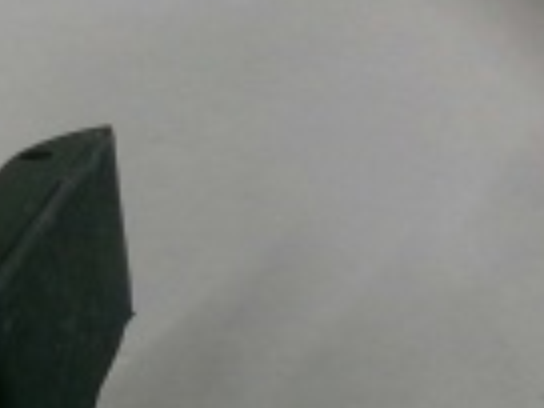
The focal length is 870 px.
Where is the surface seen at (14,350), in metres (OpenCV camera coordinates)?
(-0.022, 0.012, 0.074)

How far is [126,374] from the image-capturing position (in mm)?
122

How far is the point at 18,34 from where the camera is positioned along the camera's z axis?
0.152 m

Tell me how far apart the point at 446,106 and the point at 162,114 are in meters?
0.046

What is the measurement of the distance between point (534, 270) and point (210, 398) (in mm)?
50

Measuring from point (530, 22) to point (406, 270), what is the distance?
0.051 meters

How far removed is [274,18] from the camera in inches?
5.88

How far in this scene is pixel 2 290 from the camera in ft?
0.239

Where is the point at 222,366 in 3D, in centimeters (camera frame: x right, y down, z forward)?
(-0.7, 2.3, 12.1)

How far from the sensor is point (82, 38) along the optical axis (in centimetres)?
15.1

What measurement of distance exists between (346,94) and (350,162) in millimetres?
13

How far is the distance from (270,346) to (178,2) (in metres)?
0.065

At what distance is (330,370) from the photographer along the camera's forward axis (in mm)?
120

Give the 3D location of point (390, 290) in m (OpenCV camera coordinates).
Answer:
(0.017, 0.012, 0.124)

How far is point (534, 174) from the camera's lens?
0.131 metres

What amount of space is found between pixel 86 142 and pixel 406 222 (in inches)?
2.06

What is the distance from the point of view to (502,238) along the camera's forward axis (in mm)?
126

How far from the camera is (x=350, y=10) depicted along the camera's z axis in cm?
14.9
